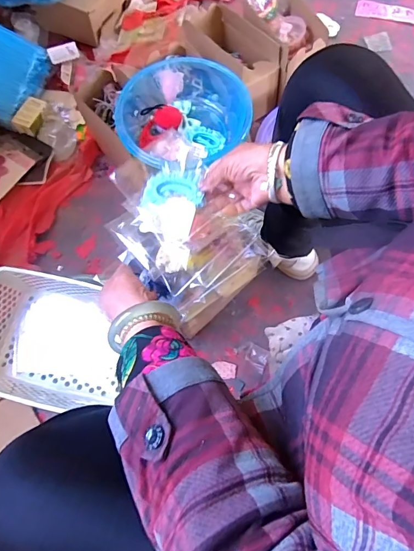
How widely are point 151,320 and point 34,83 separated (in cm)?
87.0

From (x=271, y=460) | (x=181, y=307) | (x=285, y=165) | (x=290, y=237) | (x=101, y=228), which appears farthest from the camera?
(x=101, y=228)

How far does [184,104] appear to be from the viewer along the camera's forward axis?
73.6cm

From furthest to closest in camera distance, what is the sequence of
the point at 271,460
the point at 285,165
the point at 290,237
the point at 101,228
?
1. the point at 101,228
2. the point at 290,237
3. the point at 285,165
4. the point at 271,460

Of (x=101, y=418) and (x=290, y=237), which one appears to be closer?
(x=101, y=418)

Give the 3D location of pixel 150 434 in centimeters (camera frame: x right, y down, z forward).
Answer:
(-4.2, 12.0, 31.2)

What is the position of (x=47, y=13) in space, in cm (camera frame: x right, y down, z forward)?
(-41.5, -68.5, 101.5)

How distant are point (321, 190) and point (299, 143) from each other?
0.173ft

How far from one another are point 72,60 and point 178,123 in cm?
50.4

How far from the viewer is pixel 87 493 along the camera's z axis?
1.152 ft

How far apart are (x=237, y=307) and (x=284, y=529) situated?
57.7cm

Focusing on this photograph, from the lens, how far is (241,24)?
2.801 ft

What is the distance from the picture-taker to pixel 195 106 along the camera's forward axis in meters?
0.750

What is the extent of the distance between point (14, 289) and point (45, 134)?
1.363 ft

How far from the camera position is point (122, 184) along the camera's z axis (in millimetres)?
537

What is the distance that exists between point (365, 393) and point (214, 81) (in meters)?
0.722

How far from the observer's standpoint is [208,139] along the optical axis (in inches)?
27.72

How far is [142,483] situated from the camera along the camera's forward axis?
1.028ft

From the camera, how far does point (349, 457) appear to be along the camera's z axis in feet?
0.665

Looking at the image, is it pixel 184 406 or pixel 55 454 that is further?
pixel 55 454

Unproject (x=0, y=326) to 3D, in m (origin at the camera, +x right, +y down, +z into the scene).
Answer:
(-0.371, 0.089, 0.745)

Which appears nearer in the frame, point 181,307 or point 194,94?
point 181,307

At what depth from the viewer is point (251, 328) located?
0.805m
